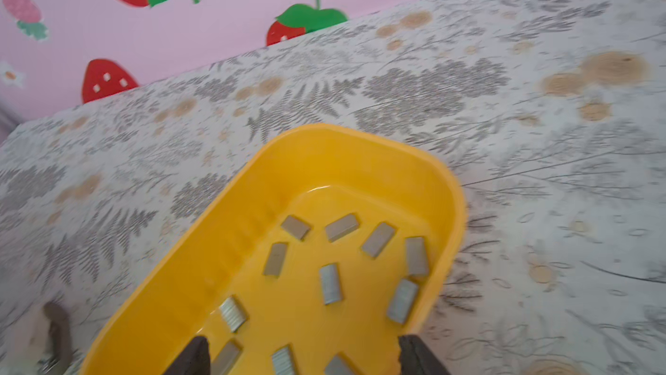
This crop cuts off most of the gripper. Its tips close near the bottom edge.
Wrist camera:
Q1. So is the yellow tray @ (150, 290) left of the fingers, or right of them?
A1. left

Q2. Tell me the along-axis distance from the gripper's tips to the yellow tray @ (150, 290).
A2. 104 mm

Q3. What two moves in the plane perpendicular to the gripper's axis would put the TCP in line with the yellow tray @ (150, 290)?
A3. 106 mm left, 81 mm down

